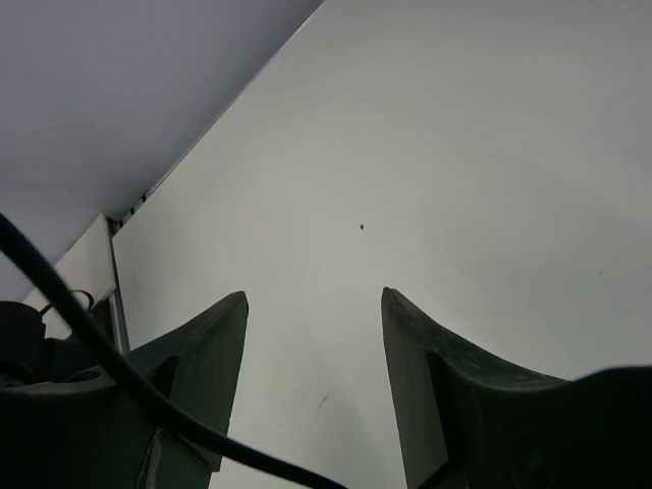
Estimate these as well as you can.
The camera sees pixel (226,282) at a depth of forty-one centimetres.
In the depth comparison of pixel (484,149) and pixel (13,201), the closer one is pixel (484,149).
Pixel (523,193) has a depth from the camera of twenty-seven centimetres.
